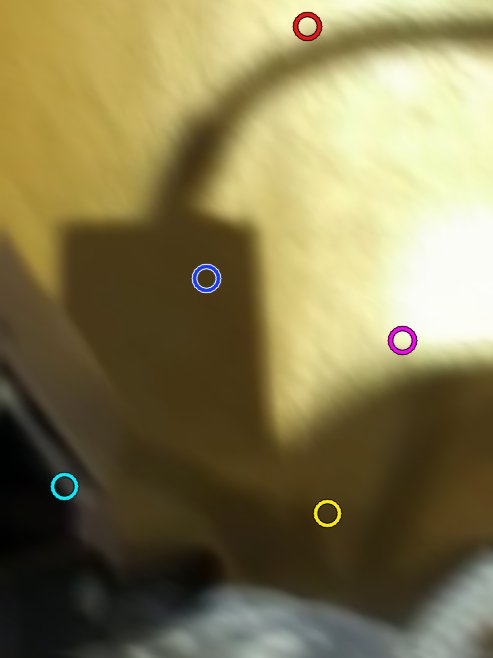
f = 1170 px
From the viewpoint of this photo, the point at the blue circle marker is 174 mm away.
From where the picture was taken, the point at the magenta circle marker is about 164 mm away.
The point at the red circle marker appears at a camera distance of 176 mm.
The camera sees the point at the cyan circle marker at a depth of 119 mm.
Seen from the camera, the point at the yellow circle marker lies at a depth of 163 mm.
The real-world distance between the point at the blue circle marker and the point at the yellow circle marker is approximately 39 mm.
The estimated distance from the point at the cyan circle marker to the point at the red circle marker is 87 mm.
